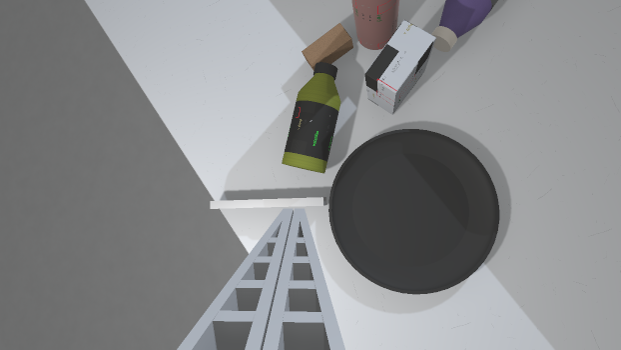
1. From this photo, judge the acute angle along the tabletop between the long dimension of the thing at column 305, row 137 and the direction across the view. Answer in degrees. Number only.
77
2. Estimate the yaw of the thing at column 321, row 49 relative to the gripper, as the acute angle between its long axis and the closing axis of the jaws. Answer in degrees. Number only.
33
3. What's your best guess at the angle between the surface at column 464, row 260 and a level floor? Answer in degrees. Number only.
23
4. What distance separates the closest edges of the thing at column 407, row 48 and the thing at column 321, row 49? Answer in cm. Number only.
5.9
